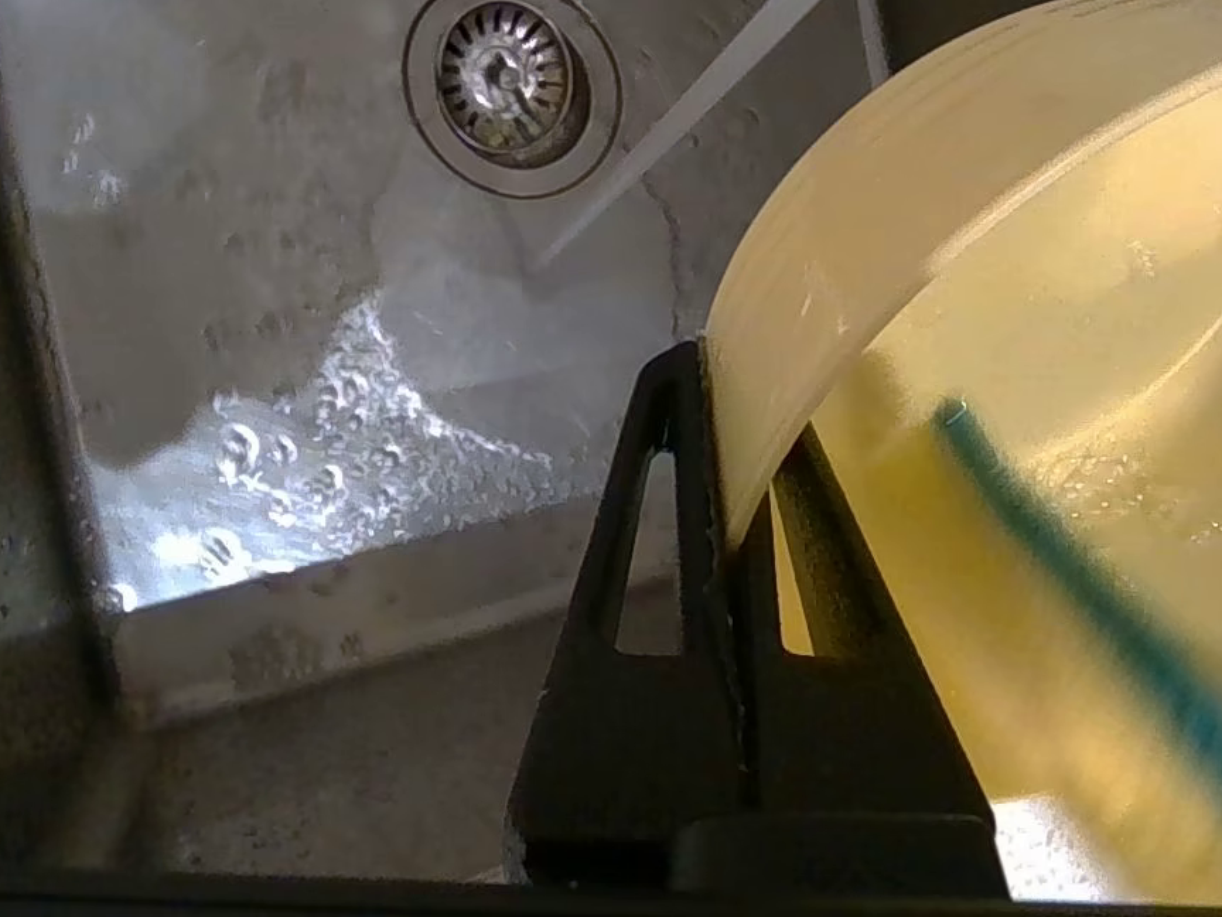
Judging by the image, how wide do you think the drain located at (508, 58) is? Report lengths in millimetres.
The drain located at (508, 58): about 117 mm.
